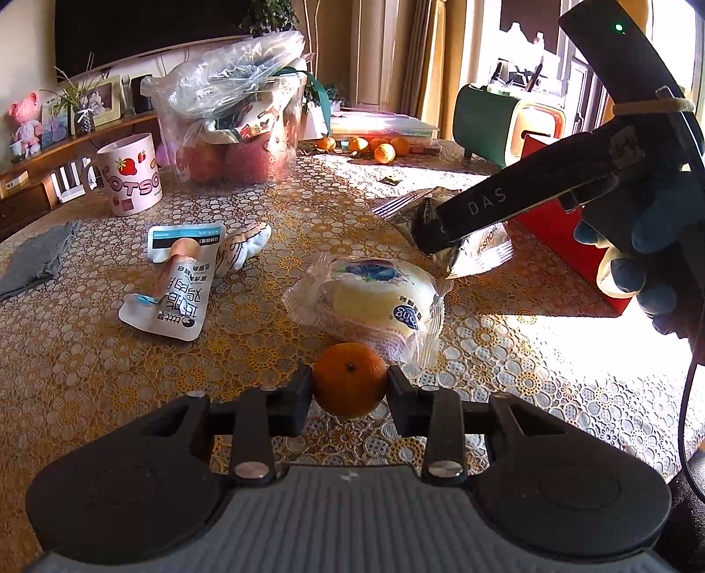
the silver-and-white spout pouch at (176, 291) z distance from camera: 21.7 centimeters
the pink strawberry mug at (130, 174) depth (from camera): 32.3 centimeters
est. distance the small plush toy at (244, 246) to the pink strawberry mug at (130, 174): 23.3 centimeters
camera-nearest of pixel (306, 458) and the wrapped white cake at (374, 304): pixel (306, 458)
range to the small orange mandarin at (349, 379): 13.1 centimeters
